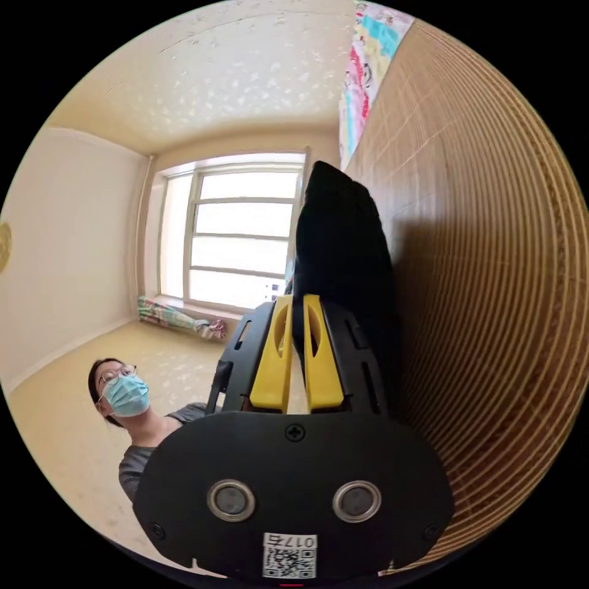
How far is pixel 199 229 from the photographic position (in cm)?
212.0

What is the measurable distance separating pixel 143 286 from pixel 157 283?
0.945ft

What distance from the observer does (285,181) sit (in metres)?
1.897

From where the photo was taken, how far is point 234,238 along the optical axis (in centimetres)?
208.5

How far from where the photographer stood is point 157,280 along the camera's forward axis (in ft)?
7.607

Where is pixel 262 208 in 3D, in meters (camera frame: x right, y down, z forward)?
(-0.392, -1.176, 1.981)

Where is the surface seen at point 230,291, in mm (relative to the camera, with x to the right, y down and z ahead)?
(-829, -129, 2206)

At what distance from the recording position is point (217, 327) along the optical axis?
2.009 m

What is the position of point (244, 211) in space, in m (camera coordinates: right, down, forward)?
(-0.632, -1.156, 2.011)

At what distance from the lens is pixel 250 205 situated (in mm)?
1988

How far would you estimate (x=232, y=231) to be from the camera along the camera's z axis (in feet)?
6.805

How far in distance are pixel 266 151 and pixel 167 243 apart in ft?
6.487

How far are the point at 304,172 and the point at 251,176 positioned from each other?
76.8 centimetres

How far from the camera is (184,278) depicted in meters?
2.244

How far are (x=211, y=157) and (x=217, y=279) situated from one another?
5.540 feet

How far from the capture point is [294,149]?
1562mm

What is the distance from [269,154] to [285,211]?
749mm

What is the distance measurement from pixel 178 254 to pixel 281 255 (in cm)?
159.7
